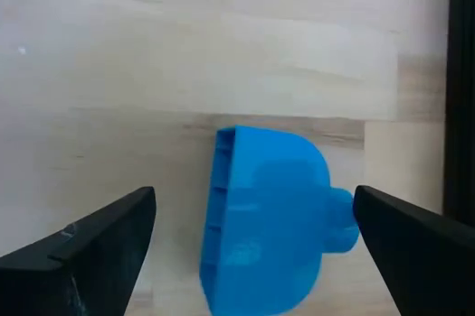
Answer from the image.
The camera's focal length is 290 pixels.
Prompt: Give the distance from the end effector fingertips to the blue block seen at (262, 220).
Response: 0.011 metres

